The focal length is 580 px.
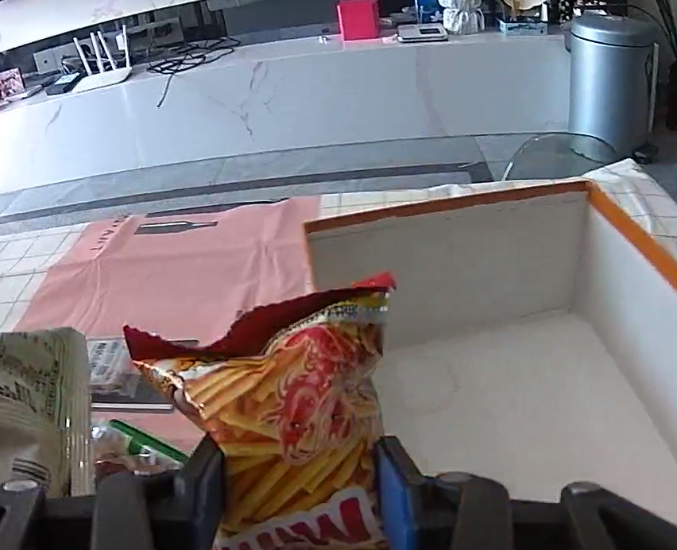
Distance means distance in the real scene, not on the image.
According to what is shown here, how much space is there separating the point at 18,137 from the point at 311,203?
161.8 centimetres

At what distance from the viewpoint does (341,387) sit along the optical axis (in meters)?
0.133

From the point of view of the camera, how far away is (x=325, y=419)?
0.418 ft

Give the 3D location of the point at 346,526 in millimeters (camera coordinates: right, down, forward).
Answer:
(2, 53, 118)

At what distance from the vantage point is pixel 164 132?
5.918 feet

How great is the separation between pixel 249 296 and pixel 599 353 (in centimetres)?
29.9

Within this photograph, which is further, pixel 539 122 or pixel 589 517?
pixel 539 122

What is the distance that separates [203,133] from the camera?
1807mm

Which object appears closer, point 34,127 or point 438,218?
point 438,218

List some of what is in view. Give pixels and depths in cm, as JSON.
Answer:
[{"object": "red bag", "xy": [298, 408], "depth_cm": 12.8}, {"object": "orange box", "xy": [652, 355], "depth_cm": 35.2}]

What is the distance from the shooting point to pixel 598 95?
149.9 cm

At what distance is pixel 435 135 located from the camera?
1792mm

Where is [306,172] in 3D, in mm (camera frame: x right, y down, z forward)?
(-90, -293, 1694)

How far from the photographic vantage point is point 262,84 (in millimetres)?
1723

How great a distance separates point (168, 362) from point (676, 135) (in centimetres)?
199.4

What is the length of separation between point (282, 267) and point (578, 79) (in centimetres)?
134.1

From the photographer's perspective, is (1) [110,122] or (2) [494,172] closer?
(2) [494,172]

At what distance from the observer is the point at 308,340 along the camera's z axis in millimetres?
142
